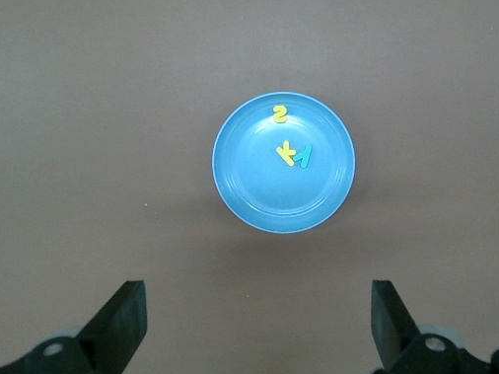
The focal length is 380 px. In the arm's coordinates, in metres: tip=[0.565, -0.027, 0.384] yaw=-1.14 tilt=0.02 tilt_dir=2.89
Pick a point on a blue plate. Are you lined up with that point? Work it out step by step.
Blue plate: at (284, 157)
Spot straight below the gripper: (280, 160)
Offset right in the image ≈ 0.005 m
Offset up in the image ≈ 0.004 m
Image right, in the arm's axes = (cos(yaw), sin(yaw)) = (cos(-1.14), sin(-1.14)) = (0.418, -0.909)
Image up, in the arm's axes = (-sin(yaw), cos(yaw)) = (0.909, 0.418)
Move = offset right * image right + offset up * image up = 0.005 * (0.418, -0.909) + 0.004 * (0.909, 0.418) = (0.006, -0.003) m
Goal = tip + move = (0.565, -0.027) + (0.006, -0.003) = (0.571, -0.030) m
Distance to move = sqrt(0.006^2 + (-0.003)^2) = 0.007 m
Lined up (within 0.02 m)? 0.007 < 0.02, so yes
